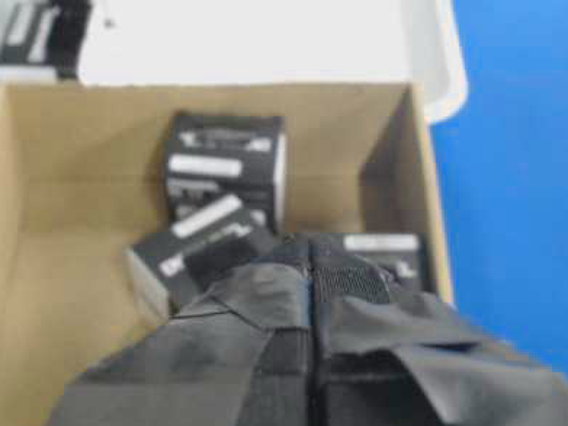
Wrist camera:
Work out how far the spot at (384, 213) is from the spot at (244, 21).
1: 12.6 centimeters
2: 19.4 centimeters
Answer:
2
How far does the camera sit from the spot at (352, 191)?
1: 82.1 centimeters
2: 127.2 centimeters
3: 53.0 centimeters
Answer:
3
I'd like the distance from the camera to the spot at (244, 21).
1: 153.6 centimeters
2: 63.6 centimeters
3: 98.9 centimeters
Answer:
2
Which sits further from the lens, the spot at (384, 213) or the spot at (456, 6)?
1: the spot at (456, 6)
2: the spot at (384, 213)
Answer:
1
